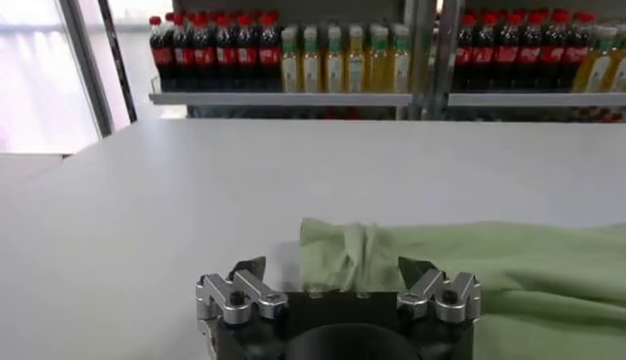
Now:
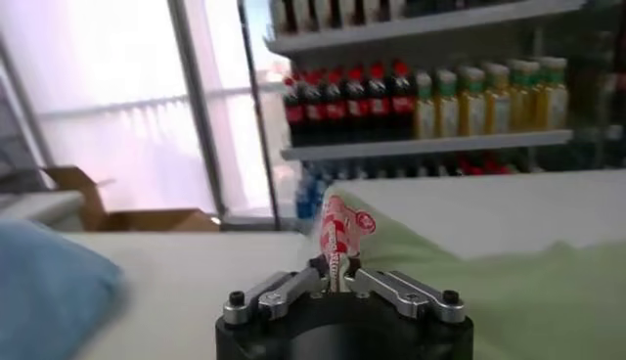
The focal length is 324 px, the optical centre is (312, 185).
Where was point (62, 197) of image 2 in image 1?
out of view
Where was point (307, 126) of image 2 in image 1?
[175, 70]
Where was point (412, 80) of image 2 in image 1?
[278, 33]
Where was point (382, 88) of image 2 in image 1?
[248, 38]
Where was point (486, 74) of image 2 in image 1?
[344, 35]
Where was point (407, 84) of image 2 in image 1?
[270, 36]
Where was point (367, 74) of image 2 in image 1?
[238, 23]
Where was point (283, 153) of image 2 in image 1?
[152, 97]
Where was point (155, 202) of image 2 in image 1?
[35, 145]
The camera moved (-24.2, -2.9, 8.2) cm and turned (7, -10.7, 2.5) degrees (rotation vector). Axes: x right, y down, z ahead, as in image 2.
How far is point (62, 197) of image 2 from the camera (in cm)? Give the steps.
In image 1: out of view, so can't triangulate
Depth ≈ 73.2 cm
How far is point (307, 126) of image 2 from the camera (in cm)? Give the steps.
In image 1: (175, 70)
Lens distortion: small
Corrected for the turn = (175, 70) rotated by (-7, 10.7, -2.5) degrees = (242, 122)
Parallax in x = 242 - 307 = -65 px
Pixels from centre = 242 - 312 = -70 px
Depth = (focal length · move right - pixels from centre · move ahead) / parallax = (324 · (-24.2) - (-70) · 8.2) / (-65) = (-7840.8 - (-574)) / (-65) = -7266.8 / (-65) = 111.8 cm
